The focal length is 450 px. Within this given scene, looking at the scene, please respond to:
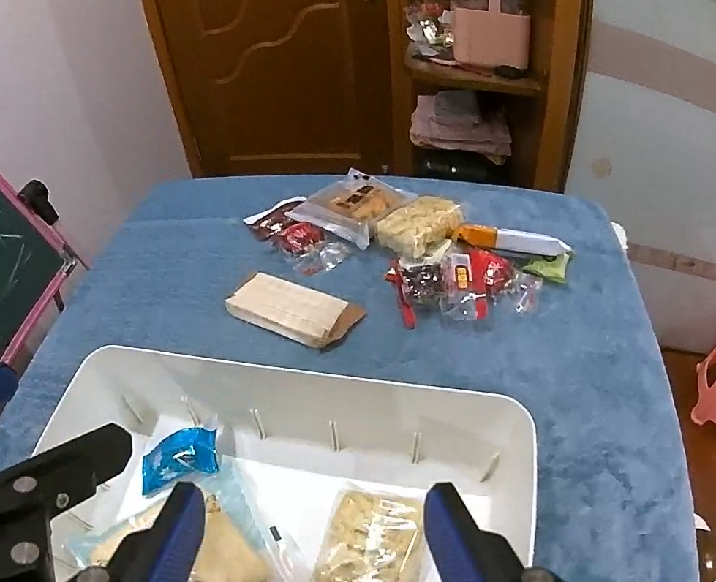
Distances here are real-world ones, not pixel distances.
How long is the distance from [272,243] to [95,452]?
398 millimetres

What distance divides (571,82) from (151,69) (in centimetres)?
137.5

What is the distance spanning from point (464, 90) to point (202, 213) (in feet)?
3.483

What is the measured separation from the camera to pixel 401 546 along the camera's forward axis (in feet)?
0.767

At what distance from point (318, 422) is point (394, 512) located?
8.3 centimetres

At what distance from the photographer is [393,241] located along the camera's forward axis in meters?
0.460

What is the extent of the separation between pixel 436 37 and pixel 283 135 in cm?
74.2

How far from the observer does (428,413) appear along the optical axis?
26.6 centimetres

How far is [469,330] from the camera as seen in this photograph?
15.58 inches

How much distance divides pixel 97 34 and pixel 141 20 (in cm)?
25.5

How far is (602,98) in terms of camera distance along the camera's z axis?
77.2 centimetres

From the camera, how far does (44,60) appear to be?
0.890 m

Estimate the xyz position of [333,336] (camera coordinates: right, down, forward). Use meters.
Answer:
(-0.021, 0.040, 0.392)

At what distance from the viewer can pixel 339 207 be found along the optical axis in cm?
49.0

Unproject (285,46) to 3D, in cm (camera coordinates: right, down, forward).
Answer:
(-22.3, -86.4, 137.9)

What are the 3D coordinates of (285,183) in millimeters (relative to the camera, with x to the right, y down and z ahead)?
(-97, -151, 604)

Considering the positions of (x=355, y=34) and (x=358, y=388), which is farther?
(x=355, y=34)

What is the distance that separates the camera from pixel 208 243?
1.686ft

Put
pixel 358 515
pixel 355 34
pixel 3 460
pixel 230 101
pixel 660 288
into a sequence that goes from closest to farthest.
pixel 358 515
pixel 3 460
pixel 660 288
pixel 355 34
pixel 230 101

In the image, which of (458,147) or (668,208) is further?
(458,147)

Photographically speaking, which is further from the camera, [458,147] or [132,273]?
[458,147]

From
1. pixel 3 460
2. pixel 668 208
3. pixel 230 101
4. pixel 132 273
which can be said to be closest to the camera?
pixel 3 460

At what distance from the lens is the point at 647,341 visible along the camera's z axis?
379 millimetres
